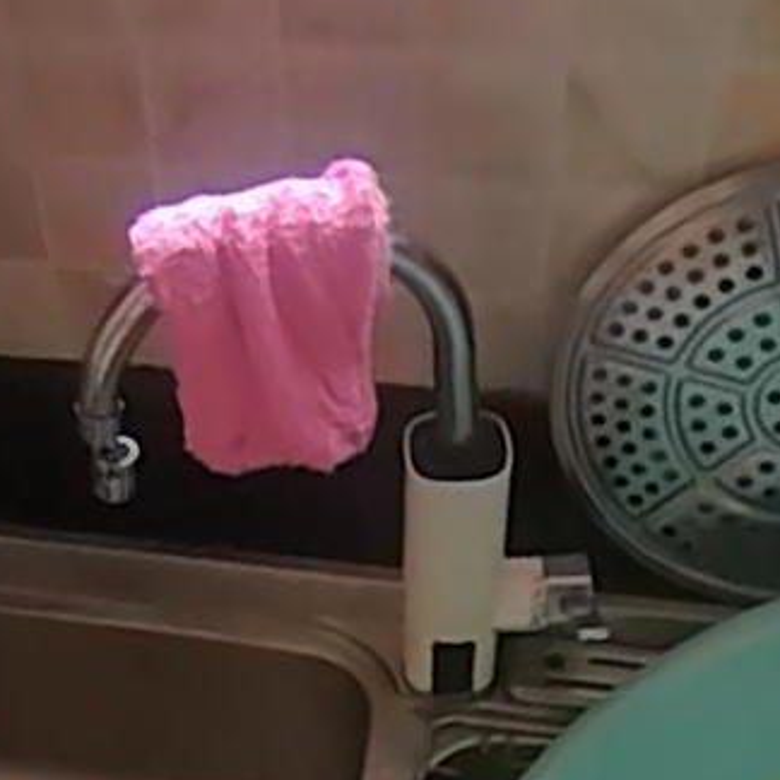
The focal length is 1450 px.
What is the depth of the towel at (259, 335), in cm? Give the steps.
Edge pixels: (331, 163), (331, 471)
Actual size: about 14.0 cm
Size in the image = 471 - 163 = 308 px
Distance = focal length * actual size / size in the image = 1450 * 14.0 / 308 = 65.9 cm
